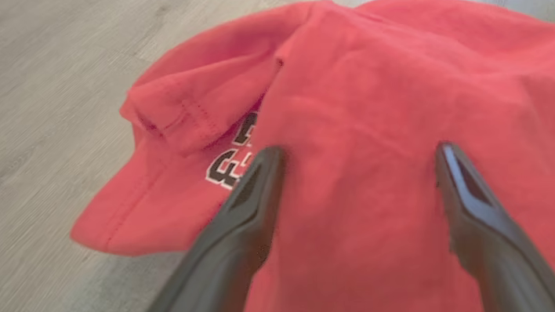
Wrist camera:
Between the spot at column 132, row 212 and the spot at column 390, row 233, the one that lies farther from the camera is the spot at column 132, row 212.
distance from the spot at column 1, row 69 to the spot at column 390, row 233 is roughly 98.7 centimetres
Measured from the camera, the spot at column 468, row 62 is 12.2 centimetres away.
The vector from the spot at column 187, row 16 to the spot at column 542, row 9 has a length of 75.7 centimetres.
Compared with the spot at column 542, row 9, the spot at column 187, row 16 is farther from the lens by 50.8 centimetres.
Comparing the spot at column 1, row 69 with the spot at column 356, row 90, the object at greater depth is the spot at column 1, row 69.
